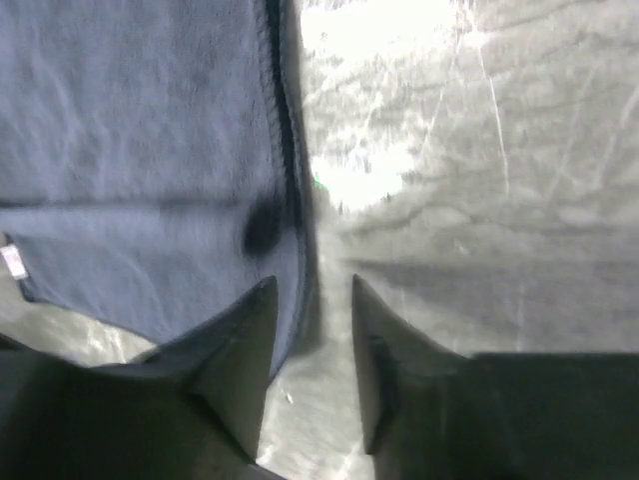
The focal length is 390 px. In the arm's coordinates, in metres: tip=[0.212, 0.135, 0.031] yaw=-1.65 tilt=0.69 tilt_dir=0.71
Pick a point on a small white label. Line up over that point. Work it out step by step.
Small white label: pixel (10, 252)
Spot straight below the gripper: (341, 264)
Error right in the image ≈ -0.291 m
Error up in the image ≈ -0.058 m, after correcting for the viewing angle (in raw pixels, the point is above the landing spot)
Image right, in the arm's axes = (cos(yaw), sin(yaw)) = (cos(-1.65), sin(-1.65)) = (-0.079, -0.997)
Image up, in the arm's axes = (-sin(yaw), cos(yaw)) = (0.997, -0.079)
Move = error right × image right + error up × image up = -0.291 × (-0.079, -0.997) + (-0.058) × (0.997, -0.079) = (-0.035, 0.295) m
Target = tip + move = (0.212, 0.135) + (-0.035, 0.295) = (0.177, 0.430) m
Length of the move = √((-0.035)² + 0.295²) = 0.297 m
Lined up to begin with (within 0.02 m)? 0.297 ≥ 0.02, so no
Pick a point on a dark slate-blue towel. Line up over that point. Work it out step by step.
Dark slate-blue towel: pixel (152, 155)
Spot straight below the gripper: (341, 264)
Error right in the image ≈ -0.102 m
Error up in the image ≈ 0.037 m
Image right, in the arm's axes = (cos(yaw), sin(yaw)) = (cos(-1.65), sin(-1.65)) = (-0.079, -0.997)
Image up, in the arm's axes = (-sin(yaw), cos(yaw)) = (0.997, -0.079)
Move = error right × image right + error up × image up = -0.102 × (-0.079, -0.997) + 0.037 × (0.997, -0.079) = (0.045, 0.099) m
Target = tip + move = (0.212, 0.135) + (0.045, 0.099) = (0.257, 0.234) m
Length of the move = √(0.045² + 0.099²) = 0.109 m
Lined up to begin with (within 0.02 m)? 0.109 ≥ 0.02, so no
